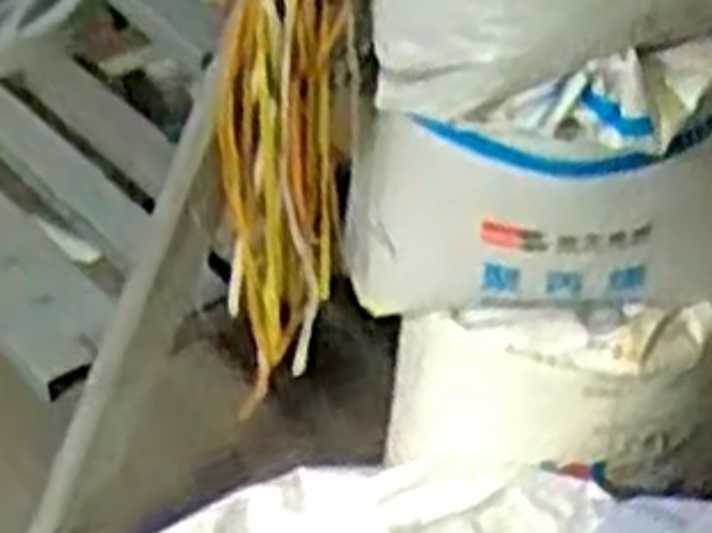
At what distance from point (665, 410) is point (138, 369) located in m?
0.48

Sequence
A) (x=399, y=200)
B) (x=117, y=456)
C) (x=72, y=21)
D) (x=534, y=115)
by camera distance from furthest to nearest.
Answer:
1. (x=72, y=21)
2. (x=117, y=456)
3. (x=399, y=200)
4. (x=534, y=115)

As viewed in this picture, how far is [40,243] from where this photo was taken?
1.54 meters

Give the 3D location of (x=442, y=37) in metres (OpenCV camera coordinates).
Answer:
(0.069, -0.183, 1.244)

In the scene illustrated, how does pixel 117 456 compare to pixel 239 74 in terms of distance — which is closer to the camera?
pixel 239 74

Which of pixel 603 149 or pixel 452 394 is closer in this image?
pixel 603 149

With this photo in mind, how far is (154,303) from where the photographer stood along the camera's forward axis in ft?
4.73

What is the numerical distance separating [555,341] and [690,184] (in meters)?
0.18

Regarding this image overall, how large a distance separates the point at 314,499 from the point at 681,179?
47.5 cm

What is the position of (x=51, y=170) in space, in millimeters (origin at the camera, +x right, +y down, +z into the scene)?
(-327, -105, 1738)

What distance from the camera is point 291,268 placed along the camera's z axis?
55.35 inches

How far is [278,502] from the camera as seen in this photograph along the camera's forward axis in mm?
1509

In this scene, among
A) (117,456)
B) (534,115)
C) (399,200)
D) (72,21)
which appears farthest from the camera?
(72,21)

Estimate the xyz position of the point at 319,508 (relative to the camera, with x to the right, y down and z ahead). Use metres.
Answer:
(-0.033, 0.228, 1.503)

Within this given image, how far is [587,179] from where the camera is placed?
1284 mm

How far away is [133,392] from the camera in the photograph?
59.11 inches

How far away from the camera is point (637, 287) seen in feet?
4.56

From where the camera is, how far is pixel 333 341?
4.840ft

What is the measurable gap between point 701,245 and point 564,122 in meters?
0.23

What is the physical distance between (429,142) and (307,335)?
255mm

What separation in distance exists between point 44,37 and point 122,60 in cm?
8.8

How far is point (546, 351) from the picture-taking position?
137.5 cm

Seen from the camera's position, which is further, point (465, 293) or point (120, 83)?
point (120, 83)
